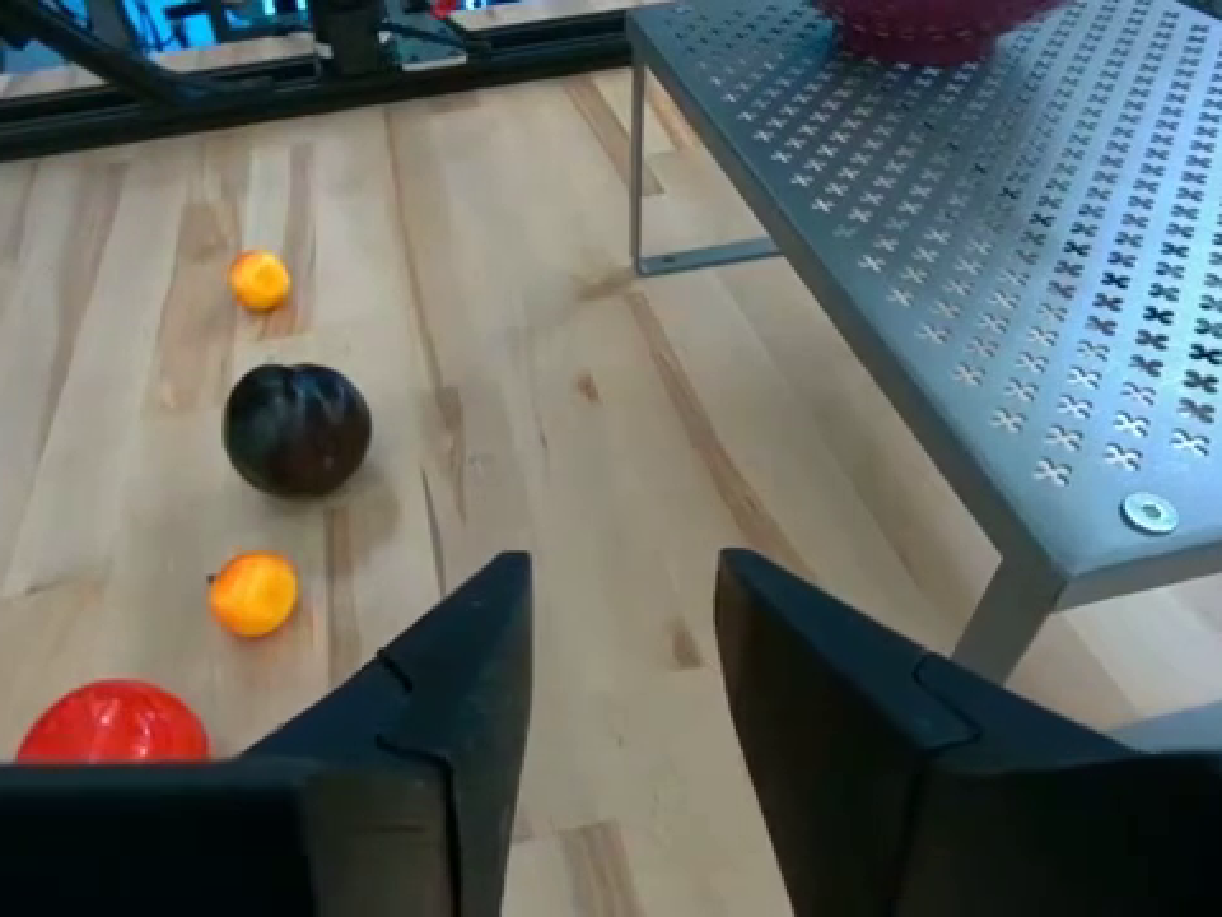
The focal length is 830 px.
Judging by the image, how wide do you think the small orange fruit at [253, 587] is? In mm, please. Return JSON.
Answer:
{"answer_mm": 31}
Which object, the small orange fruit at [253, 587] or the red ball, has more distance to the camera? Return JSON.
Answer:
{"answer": "small orange fruit"}
